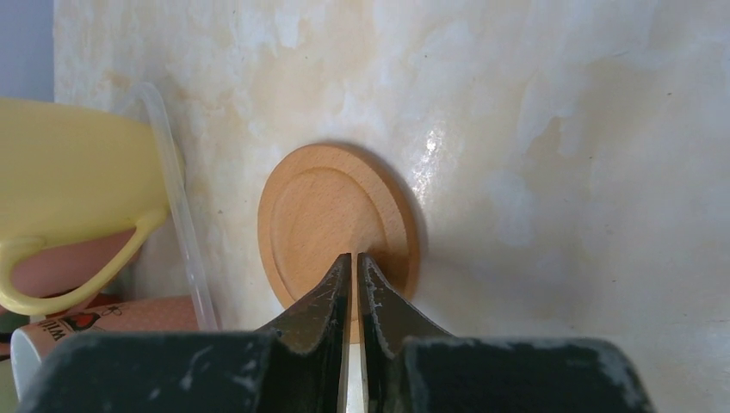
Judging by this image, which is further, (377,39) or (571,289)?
(377,39)

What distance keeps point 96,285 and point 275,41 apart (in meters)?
0.155

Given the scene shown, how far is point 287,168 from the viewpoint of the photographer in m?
0.172

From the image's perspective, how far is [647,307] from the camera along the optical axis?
103 mm

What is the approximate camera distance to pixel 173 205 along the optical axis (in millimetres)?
222

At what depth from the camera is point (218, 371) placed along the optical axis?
0.103 ft

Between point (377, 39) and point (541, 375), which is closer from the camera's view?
point (541, 375)

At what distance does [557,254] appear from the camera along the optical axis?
115mm

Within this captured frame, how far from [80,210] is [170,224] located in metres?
0.071

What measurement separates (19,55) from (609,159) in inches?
21.39

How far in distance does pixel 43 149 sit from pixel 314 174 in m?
0.134

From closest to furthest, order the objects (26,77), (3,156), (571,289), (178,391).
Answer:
(178,391) < (571,289) < (3,156) < (26,77)

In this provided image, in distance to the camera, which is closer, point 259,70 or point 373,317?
point 373,317

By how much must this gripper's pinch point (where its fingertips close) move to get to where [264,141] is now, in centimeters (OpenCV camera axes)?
(-4.8, -5.5, 4.2)

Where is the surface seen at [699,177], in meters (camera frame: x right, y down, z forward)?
(0.084, -0.008, 0.093)

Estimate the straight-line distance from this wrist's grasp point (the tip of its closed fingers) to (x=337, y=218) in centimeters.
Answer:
2.1

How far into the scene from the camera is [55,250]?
7.68 inches

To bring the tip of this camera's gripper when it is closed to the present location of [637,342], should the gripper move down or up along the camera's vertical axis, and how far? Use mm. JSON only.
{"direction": "down", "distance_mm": 18}

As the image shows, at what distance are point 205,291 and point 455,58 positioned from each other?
0.203 meters

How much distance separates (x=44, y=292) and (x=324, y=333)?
0.199 m

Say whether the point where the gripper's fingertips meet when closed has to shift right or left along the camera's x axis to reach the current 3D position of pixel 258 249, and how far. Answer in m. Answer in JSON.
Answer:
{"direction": "left", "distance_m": 0.055}

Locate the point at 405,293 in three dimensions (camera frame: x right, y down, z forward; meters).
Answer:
(0.015, 0.033, 0.144)

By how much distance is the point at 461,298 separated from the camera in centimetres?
13.6

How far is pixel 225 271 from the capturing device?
0.742 feet

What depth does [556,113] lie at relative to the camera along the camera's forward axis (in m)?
0.110

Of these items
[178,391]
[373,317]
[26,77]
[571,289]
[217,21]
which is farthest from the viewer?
[26,77]

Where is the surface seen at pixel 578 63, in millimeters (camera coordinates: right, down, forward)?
(61, -42, 105)
